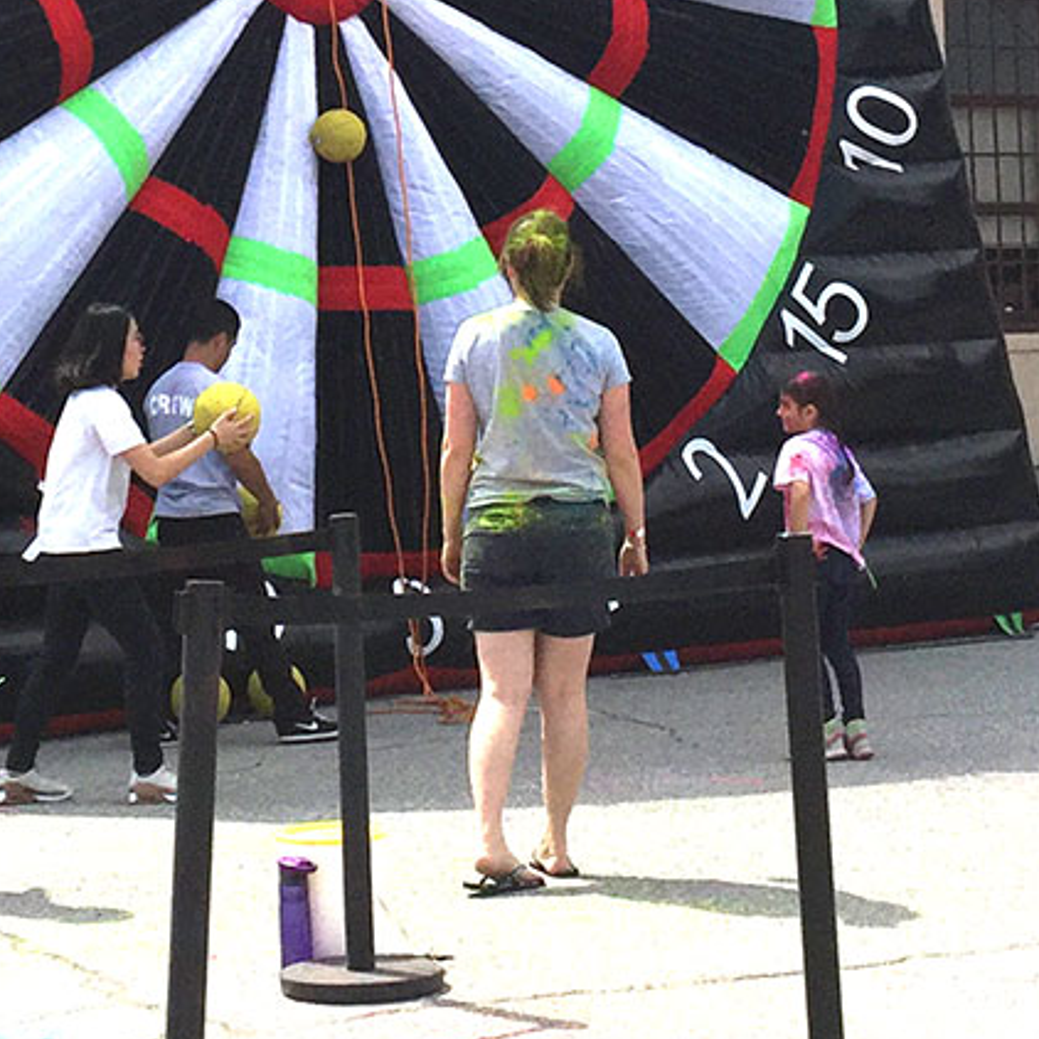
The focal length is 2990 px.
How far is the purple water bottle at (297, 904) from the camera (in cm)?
639.5
